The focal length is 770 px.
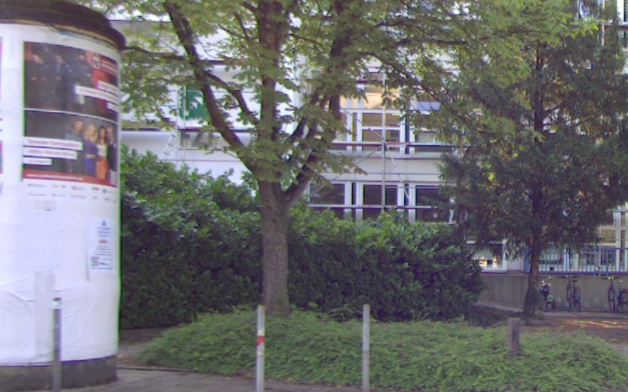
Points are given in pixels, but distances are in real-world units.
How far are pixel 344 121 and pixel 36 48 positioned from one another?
189 inches

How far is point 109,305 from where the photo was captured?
954 centimetres

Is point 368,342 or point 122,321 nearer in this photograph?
point 122,321

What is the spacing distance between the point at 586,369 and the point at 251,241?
25.3 ft

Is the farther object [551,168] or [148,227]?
[551,168]

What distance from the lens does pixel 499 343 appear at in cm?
973

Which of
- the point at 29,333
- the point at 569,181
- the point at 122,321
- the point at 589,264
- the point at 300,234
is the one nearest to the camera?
the point at 122,321

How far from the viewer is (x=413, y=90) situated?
37.3 ft

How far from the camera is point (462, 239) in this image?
1741 cm

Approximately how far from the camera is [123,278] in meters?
9.50

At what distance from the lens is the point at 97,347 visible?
31.3ft

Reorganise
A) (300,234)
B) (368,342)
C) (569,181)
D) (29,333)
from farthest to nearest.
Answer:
1. (569,181)
2. (300,234)
3. (29,333)
4. (368,342)

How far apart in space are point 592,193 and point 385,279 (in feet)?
16.9

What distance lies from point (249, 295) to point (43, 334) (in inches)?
137

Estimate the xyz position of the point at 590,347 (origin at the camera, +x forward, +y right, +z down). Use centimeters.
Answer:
(950, 359, 190)

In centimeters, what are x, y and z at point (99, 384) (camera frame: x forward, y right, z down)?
(913, -233, 204)

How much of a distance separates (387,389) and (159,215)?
3316mm

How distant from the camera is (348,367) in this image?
8.55 metres

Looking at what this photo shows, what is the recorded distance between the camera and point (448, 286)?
54.3 ft

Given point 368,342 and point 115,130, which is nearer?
point 115,130

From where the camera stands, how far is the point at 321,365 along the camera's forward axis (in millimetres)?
10185

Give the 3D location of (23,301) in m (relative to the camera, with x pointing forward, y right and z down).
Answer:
(18.00, -6.02, 2.23)

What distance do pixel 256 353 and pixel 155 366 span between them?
1.89 meters
